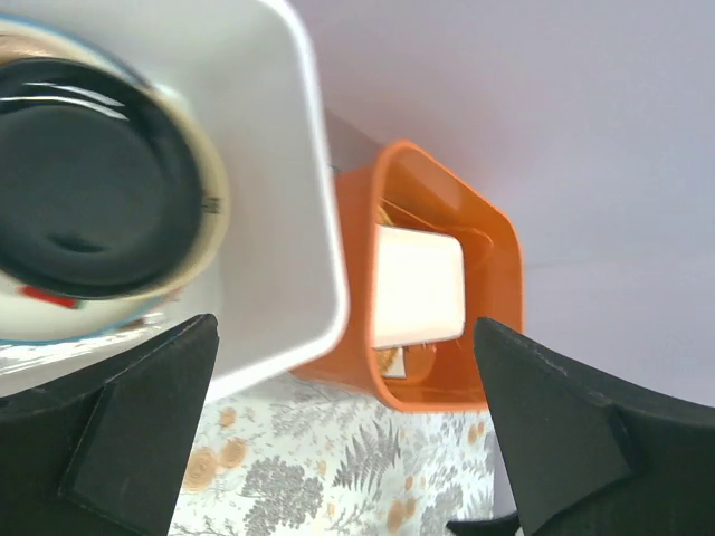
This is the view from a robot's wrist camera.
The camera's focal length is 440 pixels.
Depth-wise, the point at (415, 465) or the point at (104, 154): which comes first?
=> the point at (104, 154)
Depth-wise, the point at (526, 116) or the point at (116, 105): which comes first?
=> the point at (116, 105)
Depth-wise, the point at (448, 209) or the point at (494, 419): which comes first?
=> the point at (494, 419)
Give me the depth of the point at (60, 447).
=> 69 mm
